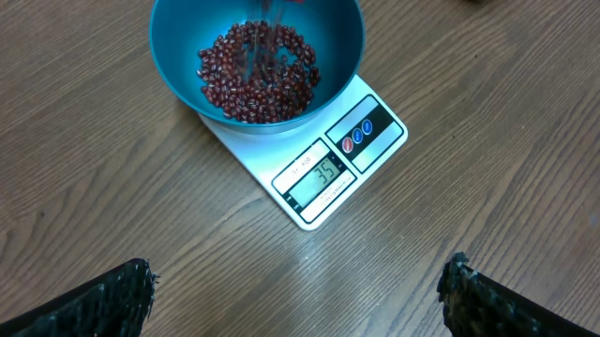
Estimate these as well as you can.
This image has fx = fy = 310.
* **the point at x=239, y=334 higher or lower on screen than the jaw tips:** lower
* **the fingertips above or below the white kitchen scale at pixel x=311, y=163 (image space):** below
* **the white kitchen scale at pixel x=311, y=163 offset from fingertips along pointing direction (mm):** 199
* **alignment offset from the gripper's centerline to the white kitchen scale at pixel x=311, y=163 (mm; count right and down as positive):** [+10, +53]
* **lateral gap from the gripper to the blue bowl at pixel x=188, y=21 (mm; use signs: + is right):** -100
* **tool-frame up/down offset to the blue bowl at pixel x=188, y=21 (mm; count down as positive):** -72
